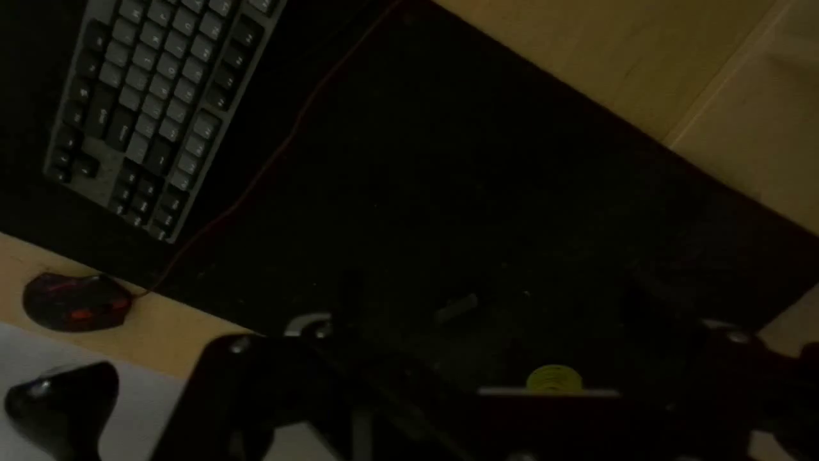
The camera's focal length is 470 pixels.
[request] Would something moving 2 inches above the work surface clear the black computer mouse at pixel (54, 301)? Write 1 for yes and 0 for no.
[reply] 1
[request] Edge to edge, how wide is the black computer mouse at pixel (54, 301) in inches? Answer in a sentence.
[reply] The black computer mouse at pixel (54, 301) has a width of 2.3 inches.
